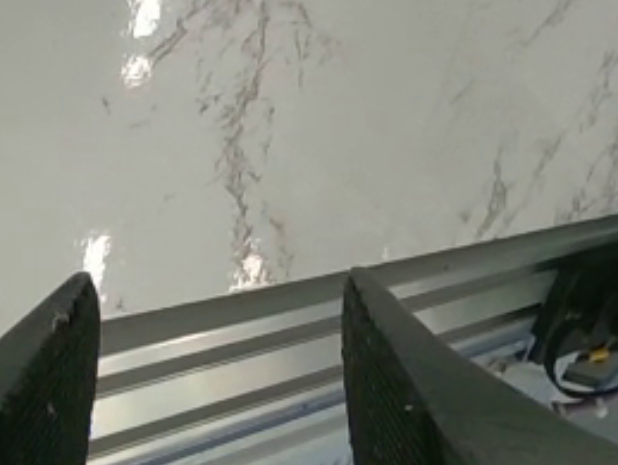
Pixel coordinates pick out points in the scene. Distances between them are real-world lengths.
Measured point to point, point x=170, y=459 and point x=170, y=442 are 8 millimeters apart.
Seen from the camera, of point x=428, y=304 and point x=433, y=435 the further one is point x=428, y=304.
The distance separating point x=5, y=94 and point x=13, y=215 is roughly 39 millimeters.
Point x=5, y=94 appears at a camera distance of 235 millimeters.
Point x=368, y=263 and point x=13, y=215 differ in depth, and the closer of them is point x=13, y=215.
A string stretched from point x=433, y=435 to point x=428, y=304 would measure 357 millimeters.
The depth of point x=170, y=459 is 368 millimeters.
